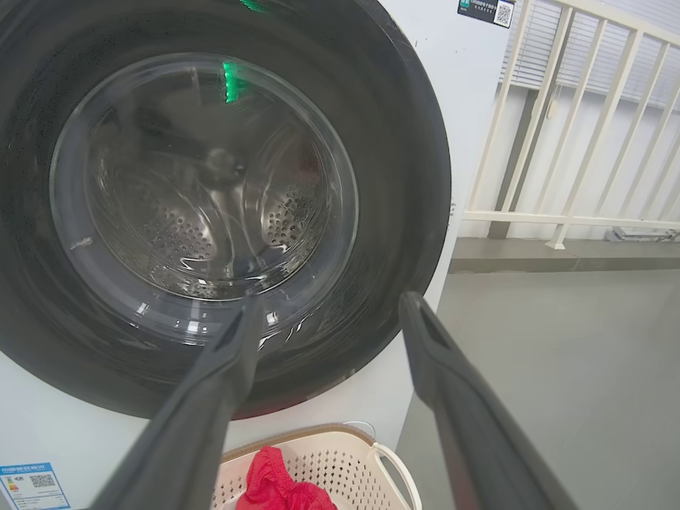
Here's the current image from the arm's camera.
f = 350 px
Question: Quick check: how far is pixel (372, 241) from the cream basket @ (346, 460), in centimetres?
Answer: About 36.6 centimetres

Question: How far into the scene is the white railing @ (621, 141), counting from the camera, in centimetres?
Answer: About 157.8 centimetres

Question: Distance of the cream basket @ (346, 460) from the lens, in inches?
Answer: About 21.0 inches

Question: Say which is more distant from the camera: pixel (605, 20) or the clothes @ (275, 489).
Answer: Pixel (605, 20)

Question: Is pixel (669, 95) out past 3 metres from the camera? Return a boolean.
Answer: False

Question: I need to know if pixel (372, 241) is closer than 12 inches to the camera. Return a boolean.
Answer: False

